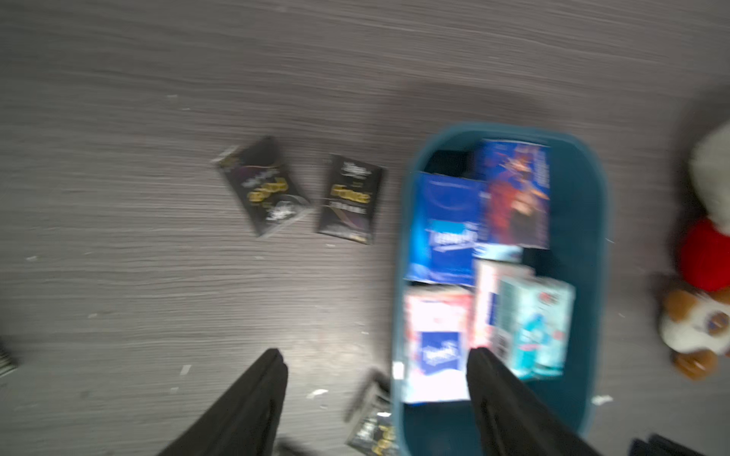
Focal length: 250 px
Switching this landscape shot to portrait by rotating it 90 degrees to the left, is the blue packet at pixel (x=445, y=228) above or below the black packet at pixel (x=254, y=168)? Answer in JSON.
Answer:
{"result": "above"}
Assuming the lens faces south, is the black packet at pixel (x=254, y=168) west or east of the blue packet at pixel (x=445, y=228)? Answer in JSON.
Answer:
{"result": "east"}
